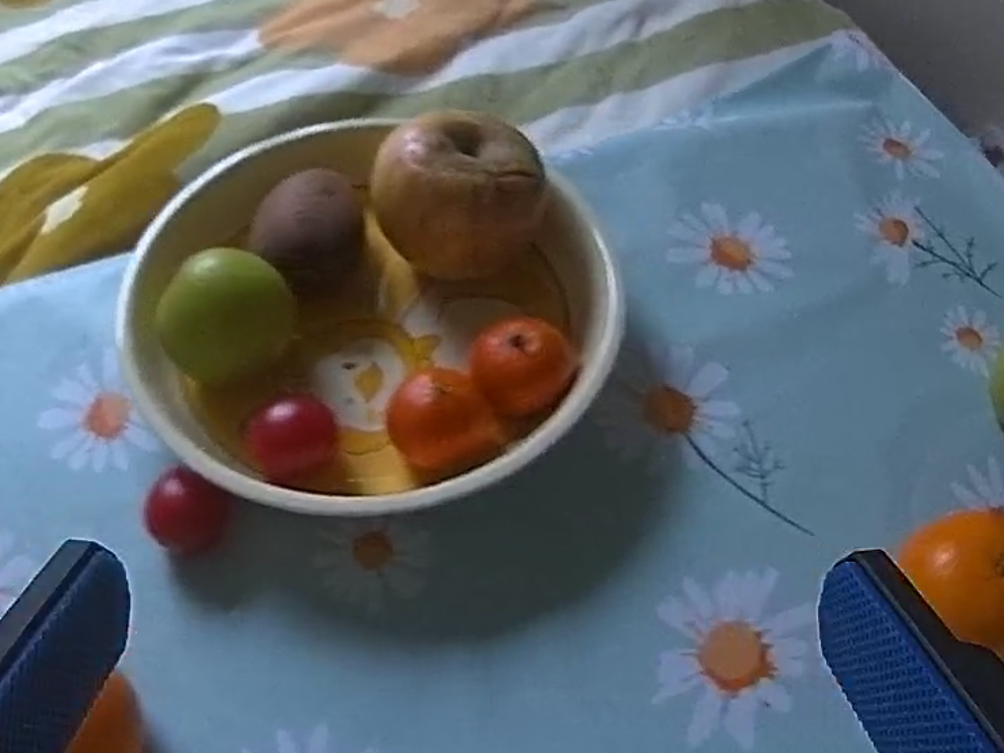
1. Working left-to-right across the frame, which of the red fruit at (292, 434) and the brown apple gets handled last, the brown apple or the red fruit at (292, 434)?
the brown apple
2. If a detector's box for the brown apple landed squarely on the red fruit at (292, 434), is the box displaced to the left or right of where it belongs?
left
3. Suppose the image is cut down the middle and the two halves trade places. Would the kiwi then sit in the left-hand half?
no
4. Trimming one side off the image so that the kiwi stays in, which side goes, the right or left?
right
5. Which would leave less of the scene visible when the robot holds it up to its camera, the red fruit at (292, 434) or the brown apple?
the brown apple
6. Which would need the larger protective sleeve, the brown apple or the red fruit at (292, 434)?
the brown apple
